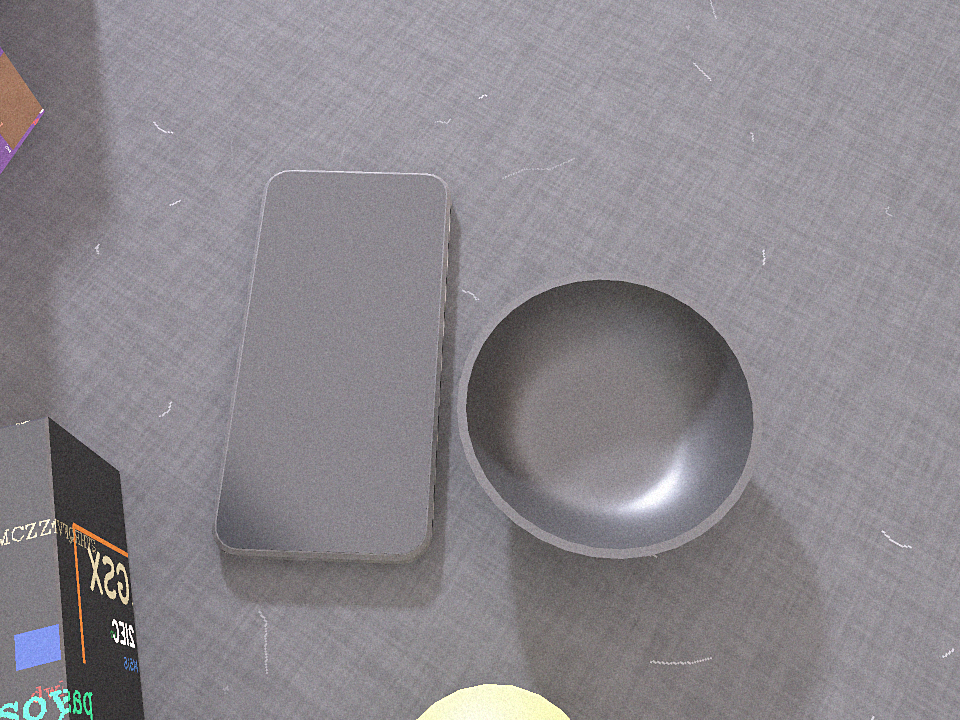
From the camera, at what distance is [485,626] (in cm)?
30.5

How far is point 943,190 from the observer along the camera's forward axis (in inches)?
14.66

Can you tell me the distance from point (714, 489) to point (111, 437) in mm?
215

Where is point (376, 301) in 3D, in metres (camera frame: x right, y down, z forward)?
(-0.039, -0.022, 0.344)

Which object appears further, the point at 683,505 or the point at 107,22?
the point at 107,22

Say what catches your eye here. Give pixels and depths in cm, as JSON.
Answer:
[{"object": "bowl", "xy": [609, 415], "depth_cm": 33.0}]

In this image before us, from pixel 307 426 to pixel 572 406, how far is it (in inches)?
3.77

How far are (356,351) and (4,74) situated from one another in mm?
182

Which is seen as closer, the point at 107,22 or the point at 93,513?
the point at 93,513

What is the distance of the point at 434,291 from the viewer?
0.35 m

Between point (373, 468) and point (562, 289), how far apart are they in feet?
0.30

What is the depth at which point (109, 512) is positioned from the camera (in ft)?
1.00

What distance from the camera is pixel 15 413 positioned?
13.23 inches

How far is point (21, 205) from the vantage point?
37.2 cm

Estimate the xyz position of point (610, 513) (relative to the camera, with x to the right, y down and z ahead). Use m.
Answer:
(0.045, 0.053, 0.313)

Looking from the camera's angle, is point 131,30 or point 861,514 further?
point 131,30

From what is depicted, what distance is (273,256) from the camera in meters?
0.35

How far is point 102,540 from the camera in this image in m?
0.29
